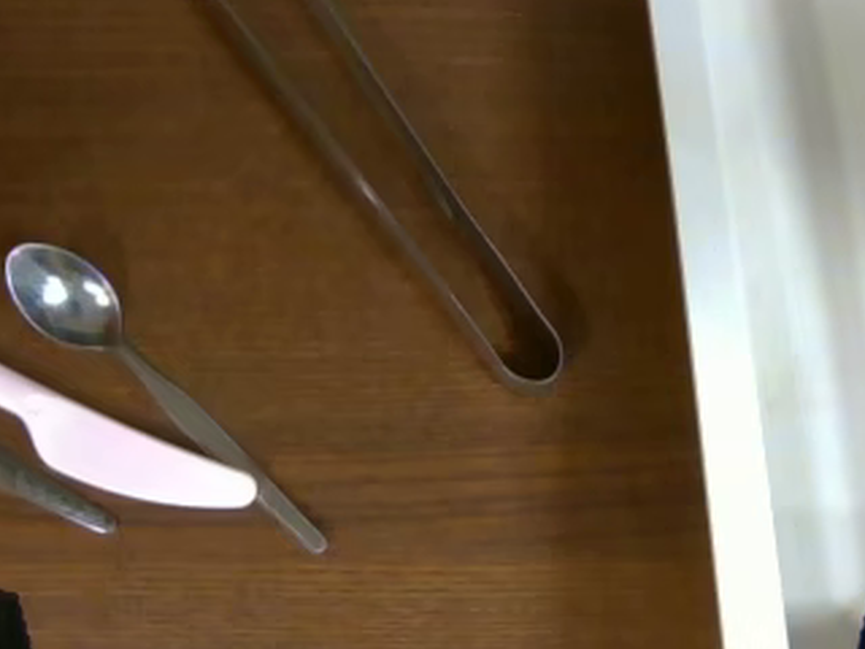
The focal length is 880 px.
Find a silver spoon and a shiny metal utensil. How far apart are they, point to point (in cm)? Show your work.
Silver spoon: pixel (60, 290), depth ~ 28.2 cm
Shiny metal utensil: pixel (531, 366), depth ~ 29.9 cm
Gap across the image ~ 15.5 cm
Depth gap = 29.9 - 28.2 = 1.7 cm
Total distance = sqrt(gap across the image**2 + depth gap**2) = sqrt(15.5**2 + 1.7**2) = 15.6 cm
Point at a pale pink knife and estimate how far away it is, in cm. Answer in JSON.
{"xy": [90, 447], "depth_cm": 28.7}
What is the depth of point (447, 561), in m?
0.285
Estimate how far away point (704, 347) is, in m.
0.254
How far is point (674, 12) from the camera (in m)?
0.279
